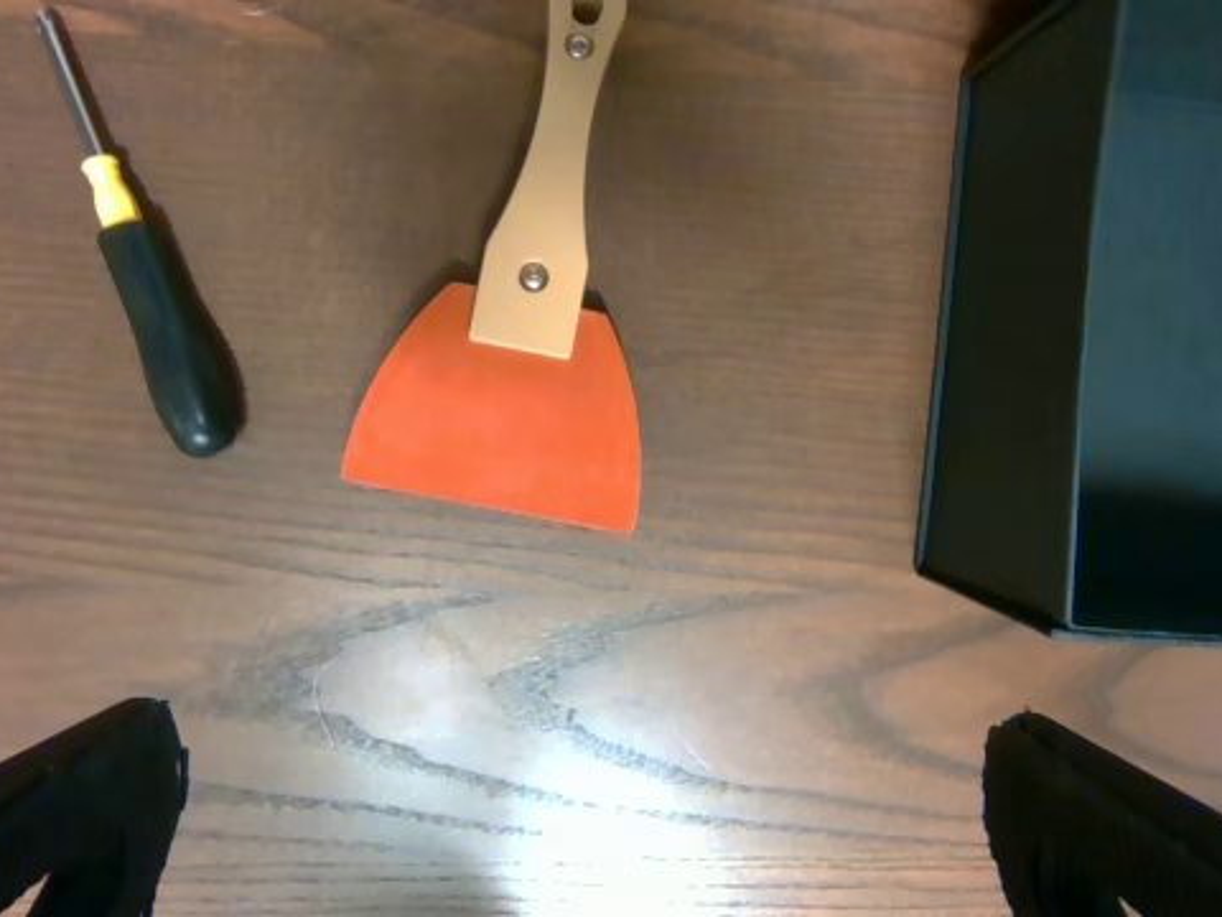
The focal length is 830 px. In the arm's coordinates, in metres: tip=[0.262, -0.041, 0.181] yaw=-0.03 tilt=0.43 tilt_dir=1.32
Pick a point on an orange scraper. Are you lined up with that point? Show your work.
Orange scraper: at (495, 429)
Going straight down, the gripper lands at: (528, 536)
Offset right in the image ≈ -0.011 m
Offset up in the image ≈ 0.038 m
Image right, in the arm's axes = (cos(yaw), sin(yaw)) = (cos(-0.03), sin(-0.03)) = (1.000, -0.030)
Image up, in the arm's axes = (-sin(yaw), cos(yaw)) = (0.030, 1.000)
Move = offset right × image right + offset up × image up = -0.011 × (1.000, -0.030) + 0.038 × (0.030, 1.000) = (-0.010, 0.038) m
Target = tip + move = (0.262, -0.041) + (-0.010, 0.038) = (0.252, -0.003) m
Length of the move = √((-0.010)² + 0.038²) = 0.039 m
Lined up (within 0.02 m)? 0.039 ≥ 0.02, so no
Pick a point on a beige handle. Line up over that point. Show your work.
Beige handle: at (535, 266)
Going straight down, the gripper lands at: (528, 536)
Offset right in the image ≈ 0.001 m
Offset up in the image ≈ 0.090 m
Image right, in the arm's axes = (cos(yaw), sin(yaw)) = (cos(-0.03), sin(-0.03)) = (1.000, -0.030)
Image up, in the arm's axes = (-sin(yaw), cos(yaw)) = (0.030, 1.000)
Move = offset right × image right + offset up × image up = 0.001 × (1.000, -0.030) + 0.090 × (0.030, 1.000) = (0.004, 0.090) m
Target = tip + move = (0.262, -0.041) + (0.004, 0.090) = (0.266, 0.049) m
Length of the move = √(0.004² + 0.090²) = 0.090 m
Lined up before the move (within 0.02 m)? 0.090 ≥ 0.02, so no
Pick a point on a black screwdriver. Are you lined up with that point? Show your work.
Black screwdriver: at (189, 370)
Going straight down, the gripper lands at: (528, 536)
Offset right in the image ≈ -0.107 m
Offset up in the image ≈ 0.054 m
Image right, in the arm's axes = (cos(yaw), sin(yaw)) = (cos(-0.03), sin(-0.03)) = (1.000, -0.030)
Image up, in the arm's axes = (-sin(yaw), cos(yaw)) = (0.030, 1.000)
Move = offset right × image right + offset up × image up = -0.107 × (1.000, -0.030) + 0.054 × (0.030, 1.000) = (-0.105, 0.057) m
Target = tip + move = (0.262, -0.041) + (-0.105, 0.057) = (0.157, 0.016) m
Length of the move = √((-0.105)² + 0.057²) = 0.119 m
Lined up (within 0.02 m)? 0.119 ≥ 0.02, so no
